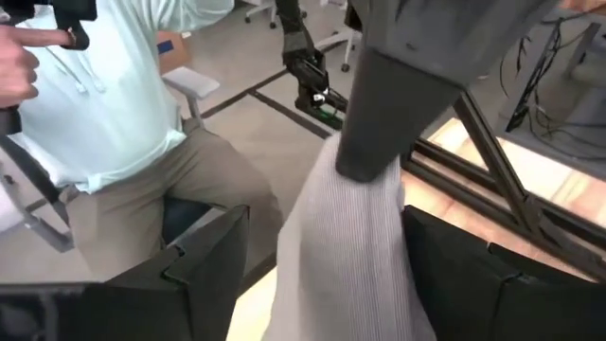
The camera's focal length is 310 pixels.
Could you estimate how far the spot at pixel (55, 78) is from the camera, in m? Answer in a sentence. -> Relative to the camera, the spot at pixel (55, 78) sits at a depth of 0.716 meters.
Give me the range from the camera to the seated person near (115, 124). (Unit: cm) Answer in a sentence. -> The seated person near (115, 124) sits 81.2 centimeters from the camera.
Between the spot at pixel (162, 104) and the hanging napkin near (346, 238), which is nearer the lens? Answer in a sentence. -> Between the spot at pixel (162, 104) and the hanging napkin near (346, 238), the nearer to the camera turns out to be the hanging napkin near (346, 238).
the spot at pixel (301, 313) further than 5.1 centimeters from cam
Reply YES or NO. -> YES
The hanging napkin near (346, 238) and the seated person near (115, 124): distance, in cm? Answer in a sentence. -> The 3D distance between the hanging napkin near (346, 238) and the seated person near (115, 124) comes to 88.6 centimeters.
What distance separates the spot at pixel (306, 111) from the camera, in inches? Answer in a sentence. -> The spot at pixel (306, 111) lies at roughly 27.8 inches from the camera.
